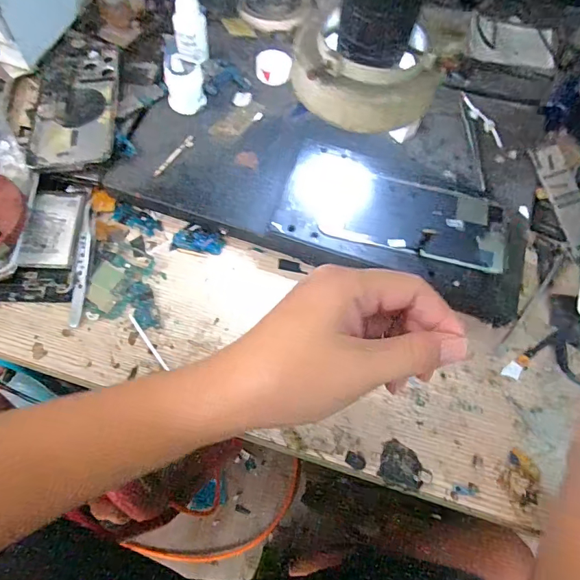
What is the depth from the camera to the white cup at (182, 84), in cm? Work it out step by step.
Edge pixels: (177, 53), (186, 115)
Actual size across the view ≈ 6.0 cm
Apparent size = √((186 − 177)² + (115 − 53)²) = 63 px
Focal length ≈ 430 px
Distance = focal length × actual size / apparent size = 430 × 6.0 / 63 = 41.0 cm
